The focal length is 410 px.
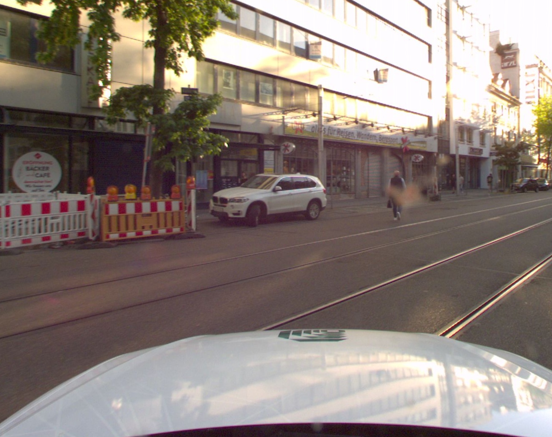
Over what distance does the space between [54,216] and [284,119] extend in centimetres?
1359

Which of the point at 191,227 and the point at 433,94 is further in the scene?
the point at 433,94

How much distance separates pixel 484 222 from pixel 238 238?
8.79 metres

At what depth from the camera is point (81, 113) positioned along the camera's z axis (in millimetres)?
14393

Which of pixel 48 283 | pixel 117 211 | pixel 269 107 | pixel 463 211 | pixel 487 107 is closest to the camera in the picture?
pixel 48 283

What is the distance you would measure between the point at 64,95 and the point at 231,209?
681cm

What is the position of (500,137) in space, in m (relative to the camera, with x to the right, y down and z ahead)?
(27.50, -9.69, 47.27)

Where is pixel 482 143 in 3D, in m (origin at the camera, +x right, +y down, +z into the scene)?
(23.02, -8.12, 43.16)

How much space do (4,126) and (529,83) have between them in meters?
60.7

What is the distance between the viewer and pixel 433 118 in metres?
33.8

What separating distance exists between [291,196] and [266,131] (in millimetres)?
6673

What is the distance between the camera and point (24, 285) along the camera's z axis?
21.8 ft

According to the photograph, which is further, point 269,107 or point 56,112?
point 269,107

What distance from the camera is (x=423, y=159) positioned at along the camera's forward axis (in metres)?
31.6

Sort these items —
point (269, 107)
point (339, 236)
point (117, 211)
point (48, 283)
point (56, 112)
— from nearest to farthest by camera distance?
point (48, 283)
point (117, 211)
point (339, 236)
point (56, 112)
point (269, 107)

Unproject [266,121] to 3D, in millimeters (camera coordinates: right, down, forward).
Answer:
(-434, -4813, 20320)

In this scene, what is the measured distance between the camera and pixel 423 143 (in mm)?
32459

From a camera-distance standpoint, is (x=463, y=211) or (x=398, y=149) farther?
(x=398, y=149)

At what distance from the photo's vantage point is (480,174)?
45.3 meters

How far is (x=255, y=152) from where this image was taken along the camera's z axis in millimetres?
18621

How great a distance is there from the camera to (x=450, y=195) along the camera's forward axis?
34245 mm

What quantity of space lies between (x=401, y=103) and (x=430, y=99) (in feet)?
18.8

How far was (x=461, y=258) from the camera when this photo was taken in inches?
314
